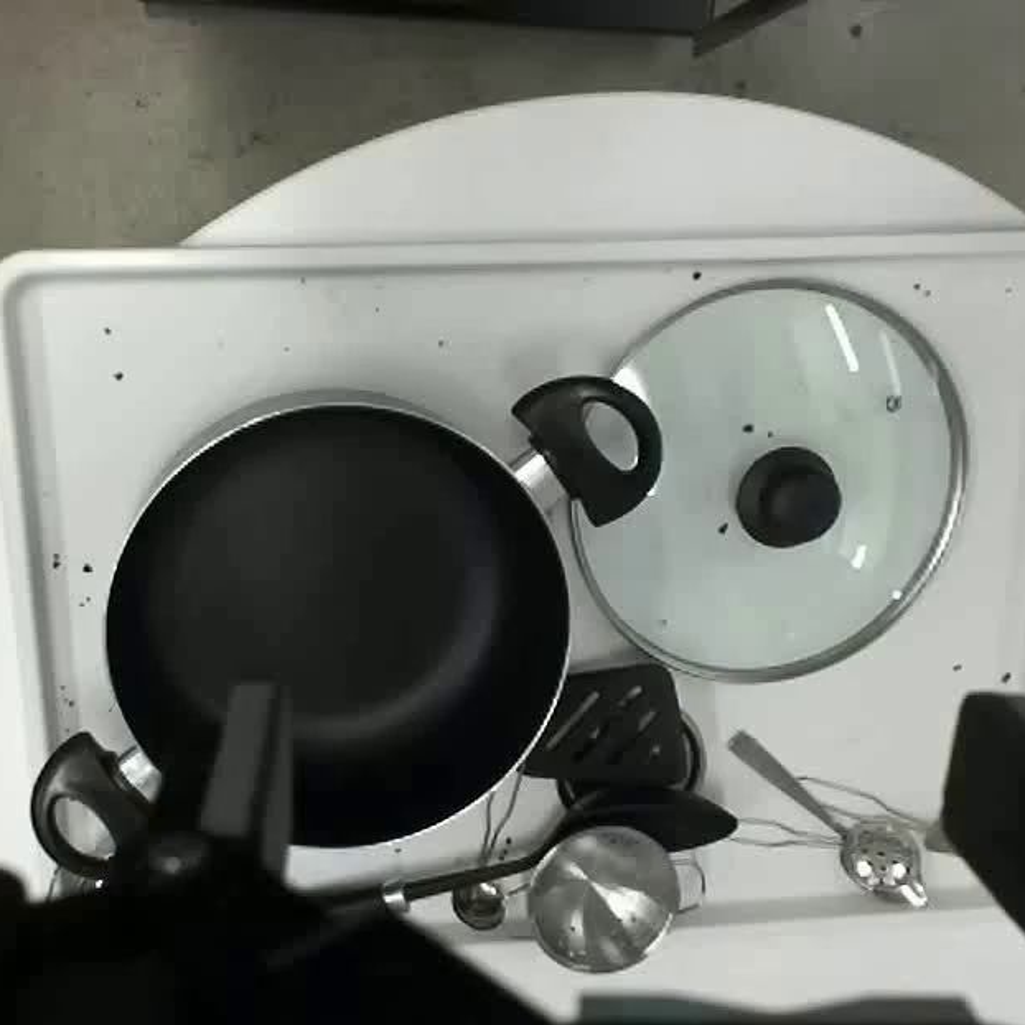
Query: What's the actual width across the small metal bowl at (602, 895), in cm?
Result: 10.0
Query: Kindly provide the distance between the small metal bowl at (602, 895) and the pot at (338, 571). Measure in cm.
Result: 26.9
